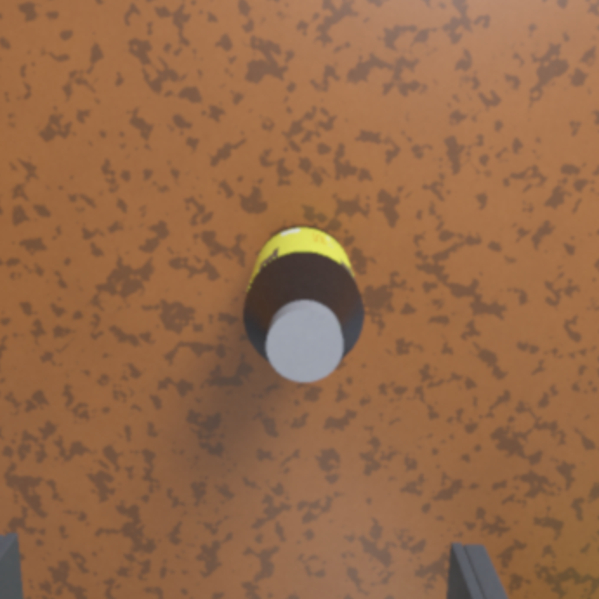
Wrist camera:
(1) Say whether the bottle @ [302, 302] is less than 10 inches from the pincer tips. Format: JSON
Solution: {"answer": true}
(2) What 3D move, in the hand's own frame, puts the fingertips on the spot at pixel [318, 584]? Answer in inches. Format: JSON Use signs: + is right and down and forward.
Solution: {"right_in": 0.9, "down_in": 8.6, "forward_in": 11.2}
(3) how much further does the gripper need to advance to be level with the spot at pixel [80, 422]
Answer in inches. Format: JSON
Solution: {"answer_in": 11.0}
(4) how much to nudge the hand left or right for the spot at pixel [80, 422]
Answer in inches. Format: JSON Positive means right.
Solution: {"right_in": -5.0}
